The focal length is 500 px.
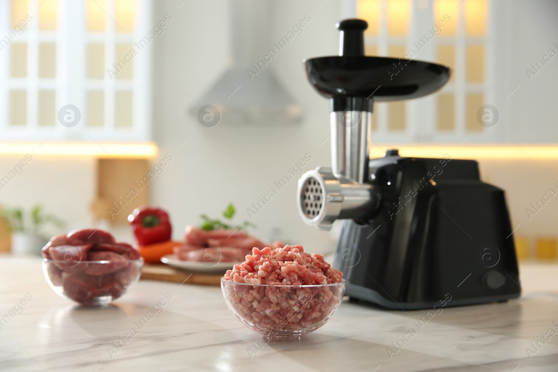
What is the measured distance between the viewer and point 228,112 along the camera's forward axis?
2668mm

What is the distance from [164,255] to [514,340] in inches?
39.7

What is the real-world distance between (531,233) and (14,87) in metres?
2.79

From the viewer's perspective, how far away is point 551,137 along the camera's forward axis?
7.62 ft

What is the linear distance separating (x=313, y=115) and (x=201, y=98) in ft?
2.08

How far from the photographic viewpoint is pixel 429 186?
85 cm

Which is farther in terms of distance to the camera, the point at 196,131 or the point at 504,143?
the point at 196,131

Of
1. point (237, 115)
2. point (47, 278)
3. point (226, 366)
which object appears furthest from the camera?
point (237, 115)

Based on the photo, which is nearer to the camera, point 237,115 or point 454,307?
point 454,307

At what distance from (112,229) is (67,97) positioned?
0.77 meters

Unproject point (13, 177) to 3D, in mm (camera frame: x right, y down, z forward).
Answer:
(-1520, -50, 2857)

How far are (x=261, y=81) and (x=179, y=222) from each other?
2.97 ft

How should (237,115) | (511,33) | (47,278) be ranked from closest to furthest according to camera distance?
(47,278) → (511,33) → (237,115)

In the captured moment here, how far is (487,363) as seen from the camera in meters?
0.53

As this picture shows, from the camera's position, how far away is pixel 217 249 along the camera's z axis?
4.00ft

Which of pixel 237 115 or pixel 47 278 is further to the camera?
pixel 237 115

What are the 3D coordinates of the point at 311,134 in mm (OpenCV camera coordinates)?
(184, -291, 2797)

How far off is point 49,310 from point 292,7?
241cm

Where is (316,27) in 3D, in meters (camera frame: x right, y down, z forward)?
(0.21, -0.89, 2.81)

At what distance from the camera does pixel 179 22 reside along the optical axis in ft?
9.31

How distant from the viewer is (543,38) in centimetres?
232

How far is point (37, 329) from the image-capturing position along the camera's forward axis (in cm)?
66

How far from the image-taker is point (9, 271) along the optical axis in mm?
1333
